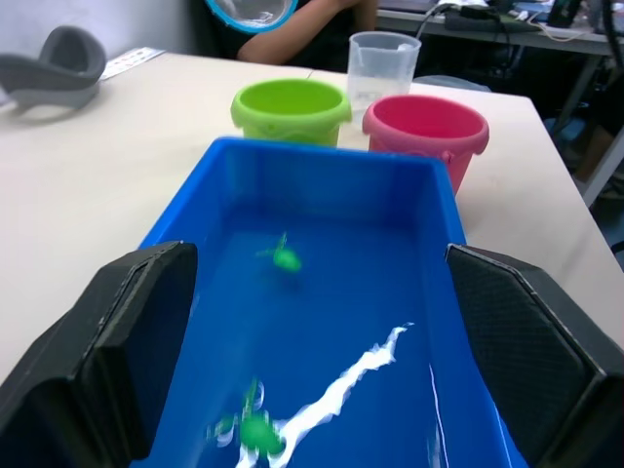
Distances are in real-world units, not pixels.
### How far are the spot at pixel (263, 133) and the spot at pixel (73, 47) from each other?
53.2 cm.

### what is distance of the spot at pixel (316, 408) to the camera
22.1 cm.

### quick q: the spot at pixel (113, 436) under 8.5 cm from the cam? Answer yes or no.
Yes.

